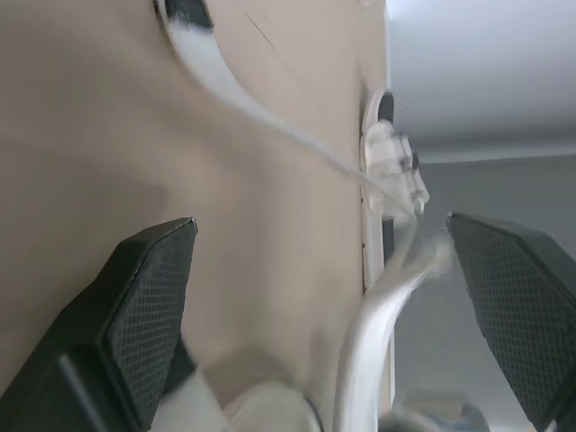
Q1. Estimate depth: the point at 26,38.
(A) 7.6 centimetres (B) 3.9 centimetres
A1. A

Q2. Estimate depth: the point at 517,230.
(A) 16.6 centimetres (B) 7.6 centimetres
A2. B

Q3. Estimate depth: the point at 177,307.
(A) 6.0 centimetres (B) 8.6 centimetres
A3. B

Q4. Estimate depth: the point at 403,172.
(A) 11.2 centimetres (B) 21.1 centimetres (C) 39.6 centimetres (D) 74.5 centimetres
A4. C

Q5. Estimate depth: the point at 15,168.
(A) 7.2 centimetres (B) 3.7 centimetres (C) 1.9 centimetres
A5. A

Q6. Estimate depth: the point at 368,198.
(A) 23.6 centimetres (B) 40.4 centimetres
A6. B

